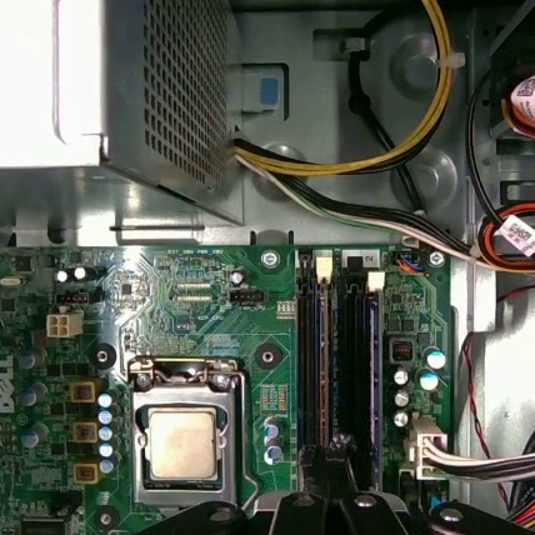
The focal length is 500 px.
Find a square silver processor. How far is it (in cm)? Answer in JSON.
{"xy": [183, 434], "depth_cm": 21.7}
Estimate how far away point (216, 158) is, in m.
0.172
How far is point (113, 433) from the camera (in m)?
0.221
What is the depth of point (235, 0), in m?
0.217
